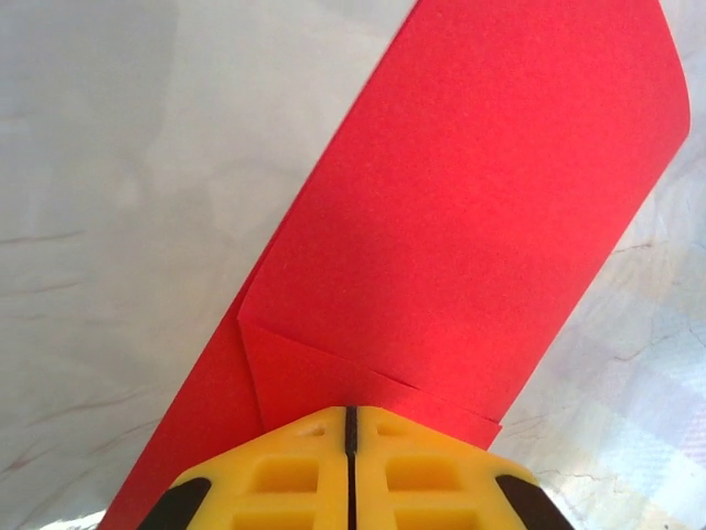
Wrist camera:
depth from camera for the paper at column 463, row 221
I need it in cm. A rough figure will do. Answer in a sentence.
The paper at column 463, row 221 sits 9cm from the camera.

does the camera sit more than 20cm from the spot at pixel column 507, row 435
nope

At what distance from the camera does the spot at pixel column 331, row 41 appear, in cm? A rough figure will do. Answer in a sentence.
The spot at pixel column 331, row 41 is at a depth of 6cm.

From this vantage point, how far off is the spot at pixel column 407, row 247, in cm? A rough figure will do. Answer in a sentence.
The camera is separated from the spot at pixel column 407, row 247 by 8cm.

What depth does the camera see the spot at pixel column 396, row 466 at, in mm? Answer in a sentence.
The spot at pixel column 396, row 466 appears at a camera distance of 69mm.

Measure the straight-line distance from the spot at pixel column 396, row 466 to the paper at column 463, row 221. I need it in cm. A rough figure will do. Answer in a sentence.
The real-world distance between the spot at pixel column 396, row 466 and the paper at column 463, row 221 is approximately 5cm.

